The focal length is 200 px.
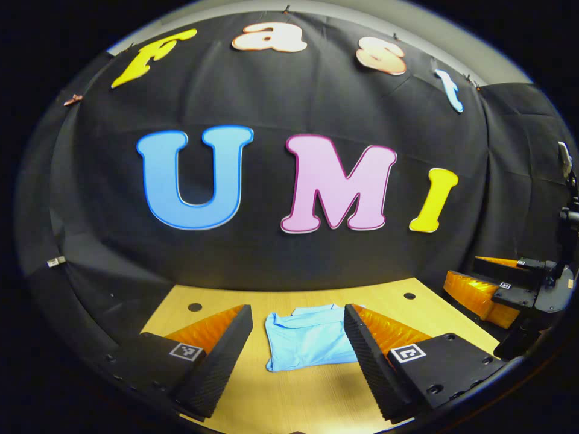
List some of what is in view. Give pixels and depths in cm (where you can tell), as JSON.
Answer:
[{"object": "tabletop", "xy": [301, 398]}, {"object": "folded shirt", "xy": [305, 345], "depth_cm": 43.6}]

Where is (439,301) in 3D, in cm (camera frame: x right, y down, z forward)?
(64.2, 40.9, 56.2)

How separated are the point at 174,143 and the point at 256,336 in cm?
66.8

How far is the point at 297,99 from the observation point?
1.421 feet

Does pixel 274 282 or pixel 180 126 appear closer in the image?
pixel 180 126

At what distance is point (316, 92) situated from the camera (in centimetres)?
43.2

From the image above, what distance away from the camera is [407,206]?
0.583m

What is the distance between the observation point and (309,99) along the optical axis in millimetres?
437

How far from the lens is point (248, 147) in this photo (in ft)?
1.509

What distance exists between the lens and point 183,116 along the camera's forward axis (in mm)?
402

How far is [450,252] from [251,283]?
917 mm

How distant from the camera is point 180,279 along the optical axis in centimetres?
63.0

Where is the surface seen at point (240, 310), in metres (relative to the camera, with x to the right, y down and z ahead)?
(-0.039, 0.081, 0.128)

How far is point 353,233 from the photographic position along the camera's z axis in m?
0.607

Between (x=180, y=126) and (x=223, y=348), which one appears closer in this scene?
(x=223, y=348)

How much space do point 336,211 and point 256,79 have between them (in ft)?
1.648

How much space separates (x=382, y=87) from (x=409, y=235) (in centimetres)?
62.3
